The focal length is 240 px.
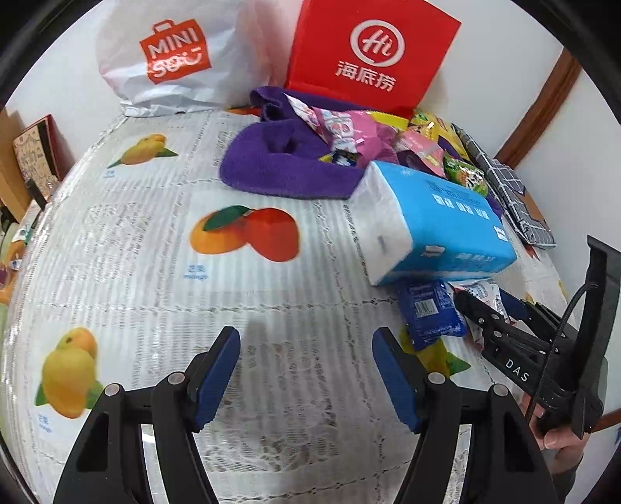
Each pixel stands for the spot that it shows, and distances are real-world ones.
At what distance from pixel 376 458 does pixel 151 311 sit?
164mm

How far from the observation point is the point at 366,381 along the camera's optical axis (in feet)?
0.44

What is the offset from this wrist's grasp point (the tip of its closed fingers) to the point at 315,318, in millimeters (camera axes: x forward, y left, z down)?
(20, -6, -4)

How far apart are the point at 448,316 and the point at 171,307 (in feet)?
0.63

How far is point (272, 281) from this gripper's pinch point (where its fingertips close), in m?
0.04

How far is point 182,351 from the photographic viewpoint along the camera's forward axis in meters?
0.12

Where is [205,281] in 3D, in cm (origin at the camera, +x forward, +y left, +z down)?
(14.6, 6.5, 0.8)

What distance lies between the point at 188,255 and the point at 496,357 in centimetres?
22.3

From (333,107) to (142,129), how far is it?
0.917 feet

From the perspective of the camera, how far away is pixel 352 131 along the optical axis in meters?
0.19

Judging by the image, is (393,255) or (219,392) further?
(393,255)

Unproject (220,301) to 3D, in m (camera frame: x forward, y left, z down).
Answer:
(0.141, 0.053, 0.020)

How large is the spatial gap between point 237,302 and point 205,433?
82mm

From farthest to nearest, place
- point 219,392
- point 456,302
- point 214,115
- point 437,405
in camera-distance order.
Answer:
1. point 214,115
2. point 456,302
3. point 219,392
4. point 437,405

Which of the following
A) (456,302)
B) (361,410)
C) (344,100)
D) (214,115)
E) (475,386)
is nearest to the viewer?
(361,410)

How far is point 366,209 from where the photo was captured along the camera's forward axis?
18.0 centimetres

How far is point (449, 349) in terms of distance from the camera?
15.8 cm

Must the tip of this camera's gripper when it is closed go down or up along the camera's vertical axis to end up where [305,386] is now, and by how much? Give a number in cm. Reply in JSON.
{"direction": "down", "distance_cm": 3.2}

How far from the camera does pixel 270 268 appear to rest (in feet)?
0.53

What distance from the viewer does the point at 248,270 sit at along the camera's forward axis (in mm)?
158

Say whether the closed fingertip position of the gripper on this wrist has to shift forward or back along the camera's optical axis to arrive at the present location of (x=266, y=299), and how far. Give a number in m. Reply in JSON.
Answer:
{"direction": "forward", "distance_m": 0.020}

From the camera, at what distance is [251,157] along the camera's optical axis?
0.17 metres

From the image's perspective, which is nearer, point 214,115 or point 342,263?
point 342,263

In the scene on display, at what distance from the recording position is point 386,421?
0.385ft

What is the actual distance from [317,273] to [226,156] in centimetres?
12.5

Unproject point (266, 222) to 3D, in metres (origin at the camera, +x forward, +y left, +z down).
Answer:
(0.182, 0.031, -0.036)

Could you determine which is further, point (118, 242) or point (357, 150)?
point (357, 150)
